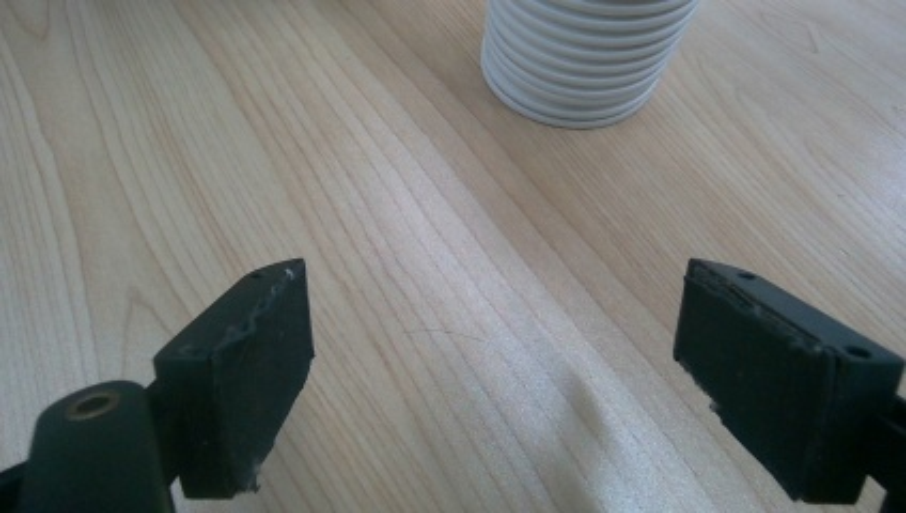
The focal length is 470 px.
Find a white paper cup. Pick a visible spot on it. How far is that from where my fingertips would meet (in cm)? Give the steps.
Where the fingertips would meet: pixel (488, 283), depth ≈ 11.2 cm
White paper cup: pixel (578, 54), depth ≈ 15.0 cm
Ahead = object depth − fingertip depth = 15.0 − 11.2 = 3.8 cm
Right of the fingertips ≈ 3.2 cm
Down from the fingertips ≈ -7.2 cm
Distance = √(ahead² + right² + down²) = √(3.8² + 3.2² + (-7.2)²) = 8.7 cm
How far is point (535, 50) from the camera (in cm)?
15.6
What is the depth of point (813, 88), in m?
0.193
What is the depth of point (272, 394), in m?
0.078
